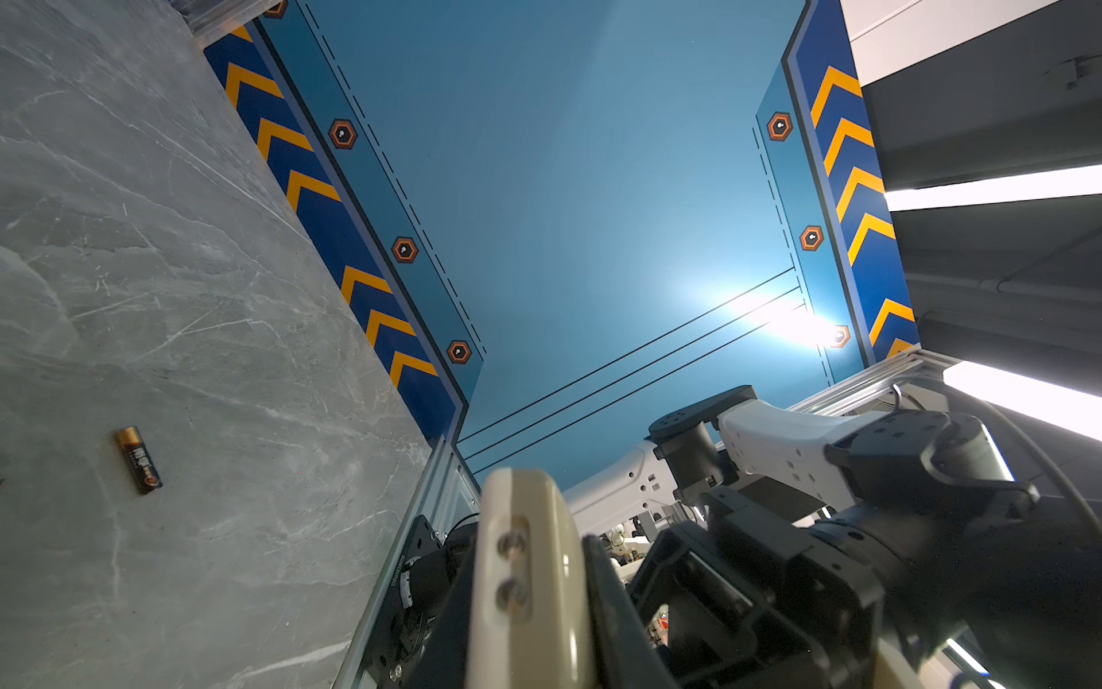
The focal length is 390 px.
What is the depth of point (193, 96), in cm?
48.3
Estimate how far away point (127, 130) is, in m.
0.37
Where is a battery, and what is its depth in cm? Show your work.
Position in the image: (147, 479)
Edges: (124, 428), (152, 490)
Size in pixels = sqrt((152 - 124)**2 + (490 - 428)**2) = 68 px
Real size ~ 4.3 cm
Depth = focal length * real size / size in pixels = 390 * 4.3 / 68 = 24.7 cm
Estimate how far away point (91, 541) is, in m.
0.22
